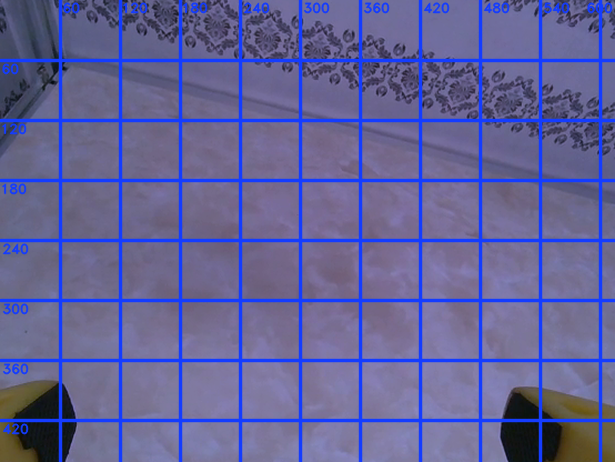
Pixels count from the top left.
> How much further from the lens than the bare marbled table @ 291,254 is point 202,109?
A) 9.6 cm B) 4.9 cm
A
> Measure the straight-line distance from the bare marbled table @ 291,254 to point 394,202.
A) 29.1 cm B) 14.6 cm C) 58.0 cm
B
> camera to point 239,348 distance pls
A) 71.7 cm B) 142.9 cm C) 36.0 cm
C
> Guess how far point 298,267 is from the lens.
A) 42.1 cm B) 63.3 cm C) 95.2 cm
A
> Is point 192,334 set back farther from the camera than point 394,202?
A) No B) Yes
A
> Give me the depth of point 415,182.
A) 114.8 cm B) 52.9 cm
B
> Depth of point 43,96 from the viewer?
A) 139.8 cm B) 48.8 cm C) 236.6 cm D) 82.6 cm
B
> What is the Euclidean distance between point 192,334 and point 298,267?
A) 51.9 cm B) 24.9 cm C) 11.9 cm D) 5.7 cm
C
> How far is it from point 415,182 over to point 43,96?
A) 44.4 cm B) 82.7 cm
A
